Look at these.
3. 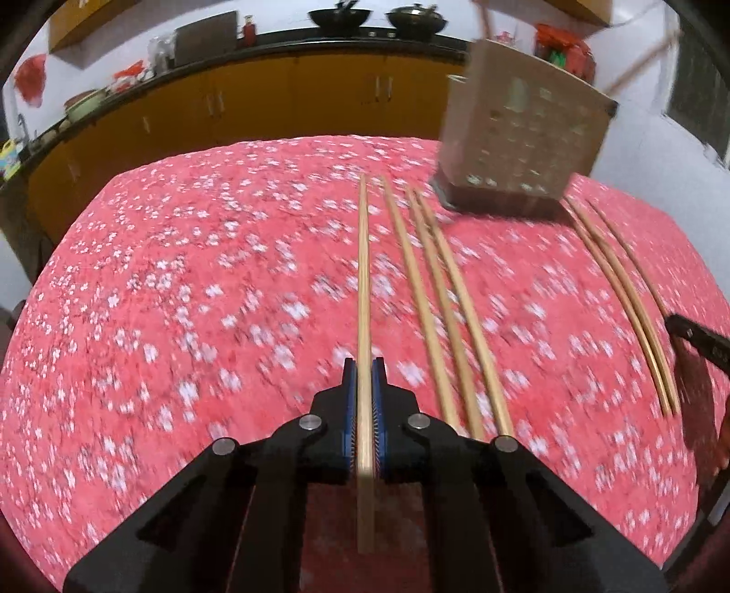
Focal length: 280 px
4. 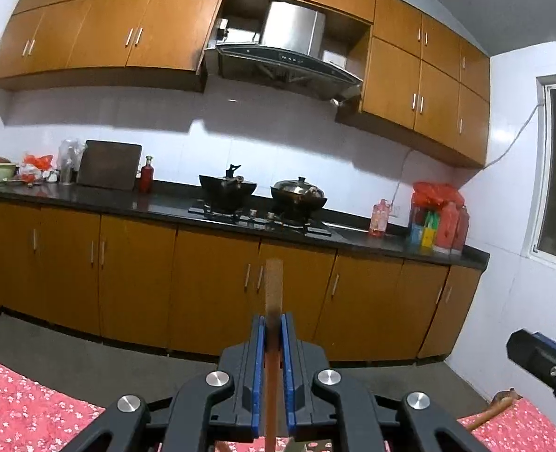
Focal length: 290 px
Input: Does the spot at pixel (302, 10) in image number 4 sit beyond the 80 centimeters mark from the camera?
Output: Yep.
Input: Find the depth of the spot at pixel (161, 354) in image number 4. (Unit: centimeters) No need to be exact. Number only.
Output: 134
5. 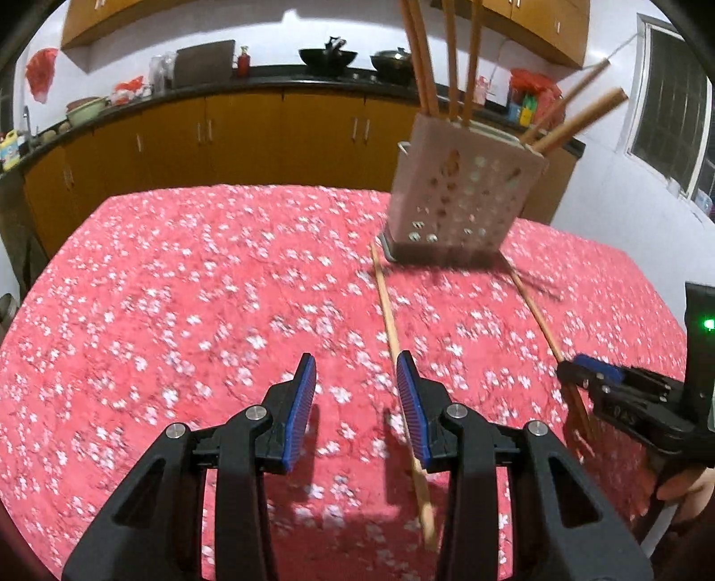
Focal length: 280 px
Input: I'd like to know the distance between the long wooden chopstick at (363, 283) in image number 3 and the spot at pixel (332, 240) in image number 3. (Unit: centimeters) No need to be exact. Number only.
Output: 5
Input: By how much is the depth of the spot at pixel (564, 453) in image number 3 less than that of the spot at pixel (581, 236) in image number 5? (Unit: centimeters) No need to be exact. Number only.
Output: 132
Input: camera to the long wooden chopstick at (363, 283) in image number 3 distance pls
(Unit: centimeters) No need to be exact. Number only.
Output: 16
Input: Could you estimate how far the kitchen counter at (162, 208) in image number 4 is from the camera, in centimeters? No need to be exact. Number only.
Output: 132
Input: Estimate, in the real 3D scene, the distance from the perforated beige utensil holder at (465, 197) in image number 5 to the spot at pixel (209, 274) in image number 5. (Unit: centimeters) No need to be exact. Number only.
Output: 24
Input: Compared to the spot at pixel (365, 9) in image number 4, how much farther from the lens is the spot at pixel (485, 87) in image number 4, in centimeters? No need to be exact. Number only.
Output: 24
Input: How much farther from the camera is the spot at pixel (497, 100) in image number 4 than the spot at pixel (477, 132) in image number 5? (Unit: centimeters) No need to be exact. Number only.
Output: 140
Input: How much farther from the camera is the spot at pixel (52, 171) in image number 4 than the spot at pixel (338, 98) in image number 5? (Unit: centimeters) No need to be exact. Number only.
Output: 42
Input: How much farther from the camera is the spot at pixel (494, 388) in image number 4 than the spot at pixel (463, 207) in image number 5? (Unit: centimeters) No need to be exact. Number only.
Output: 100
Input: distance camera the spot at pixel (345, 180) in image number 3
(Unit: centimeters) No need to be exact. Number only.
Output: 24
